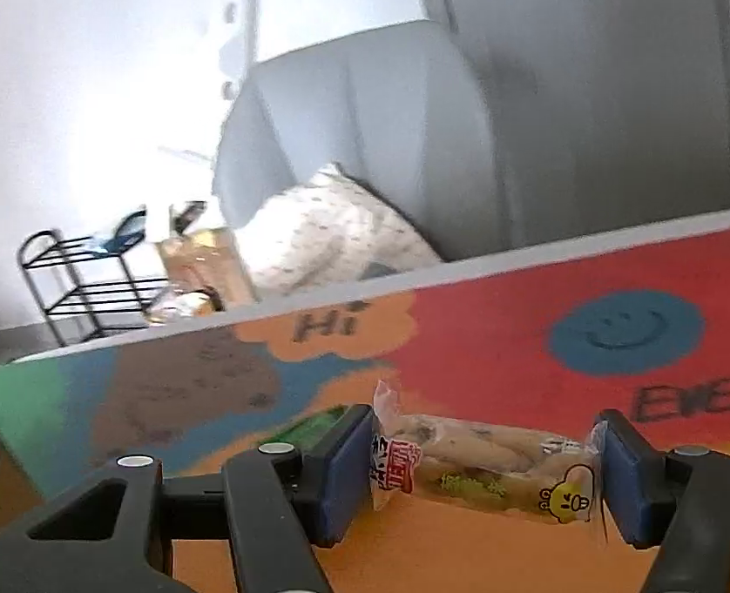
**i need the depth for the spot at pixel (517, 185)
Tell me briefly.**
Close to 1.93m.

**Depth-wise, how much farther is the spot at pixel (152, 314) than the sausage-shaped snack at (488, 469)? Tell me briefly.**
Something like 1.80m.

**Tell me if the spot at pixel (239, 161) is beyond 2m from the camera.**
No.

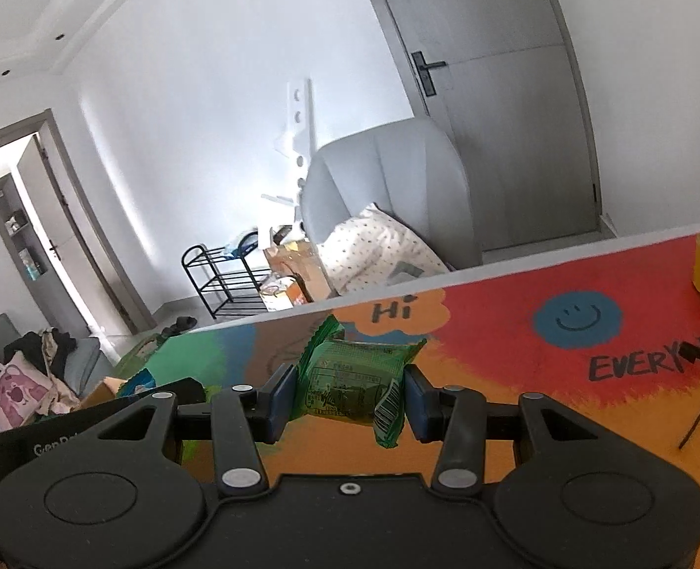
**i need the depth for the green snack packet at (355, 383)
Tell me briefly.**
Close to 0.13m.

**Depth-wise, how much farther is the spot at pixel (311, 238) than the spot at pixel (638, 251)? Tell me briefly.**
Something like 0.67m.

**Tell me if the mat at (488, 333) is beyond 0.22m from the camera.**
Yes.

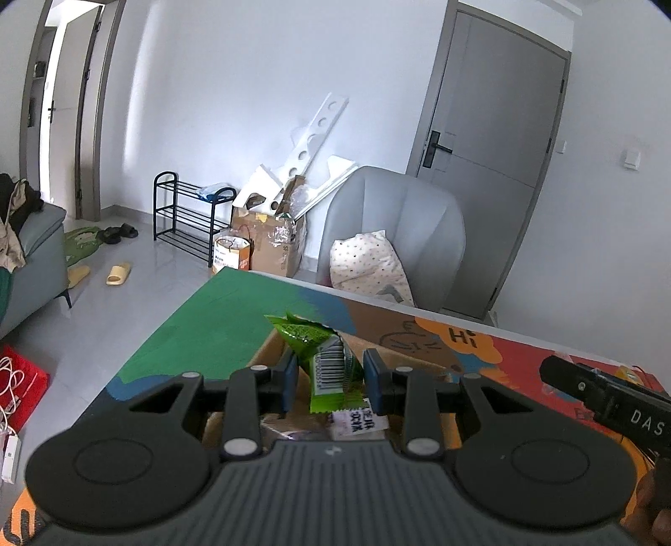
**i need the depth for the green snack packet at (331, 370)
Tell me briefly.**
Close to 0.14m.

**Depth-wise, how much farther is the spot at pixel (94, 136) than the colourful mat at (201, 328)? Tell me briefly.**
Something like 1.37m.

**Tell me if the spot at pixel (300, 311) is beyond 1m from the camera.**
No.

